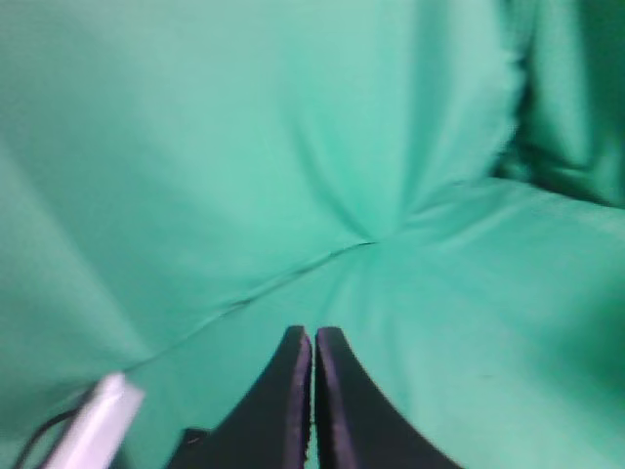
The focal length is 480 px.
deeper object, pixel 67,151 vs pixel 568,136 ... Pixel 568,136
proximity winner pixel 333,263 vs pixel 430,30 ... Pixel 430,30
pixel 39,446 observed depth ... 55.1 cm
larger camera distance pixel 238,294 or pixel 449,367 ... Pixel 238,294
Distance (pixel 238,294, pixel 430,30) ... 40.7 cm
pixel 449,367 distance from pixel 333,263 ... 24.0 cm
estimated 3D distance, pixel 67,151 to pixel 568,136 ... 64.7 cm
